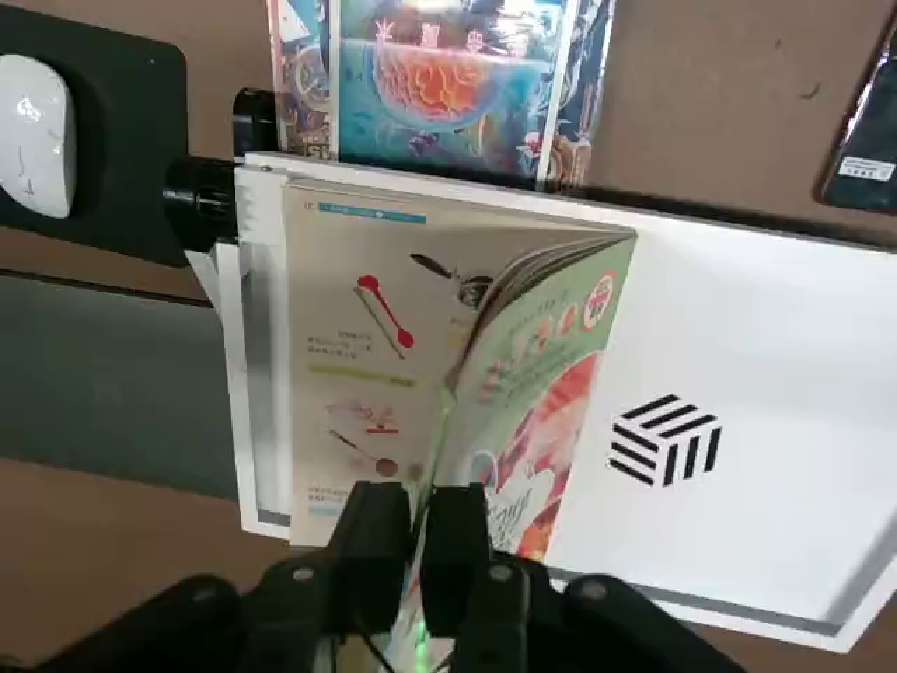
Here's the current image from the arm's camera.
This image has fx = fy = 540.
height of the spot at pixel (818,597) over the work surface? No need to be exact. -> Its height is 12 centimeters.
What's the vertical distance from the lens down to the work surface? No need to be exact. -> It's 38 centimeters up.
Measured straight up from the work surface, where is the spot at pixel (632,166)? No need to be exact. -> Its height is 0 centimeters.
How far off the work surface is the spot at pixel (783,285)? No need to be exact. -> It's 11 centimeters up.
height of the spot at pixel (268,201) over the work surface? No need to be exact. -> It's 13 centimeters up.
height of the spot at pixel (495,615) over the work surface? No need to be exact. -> It's 33 centimeters up.
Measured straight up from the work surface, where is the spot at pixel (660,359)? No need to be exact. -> It's 11 centimeters up.
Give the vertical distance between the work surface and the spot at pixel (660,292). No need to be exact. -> It's 11 centimeters up.
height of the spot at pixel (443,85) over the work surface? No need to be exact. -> Its height is 2 centimeters.
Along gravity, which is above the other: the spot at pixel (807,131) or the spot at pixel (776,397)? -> The spot at pixel (776,397) is higher.
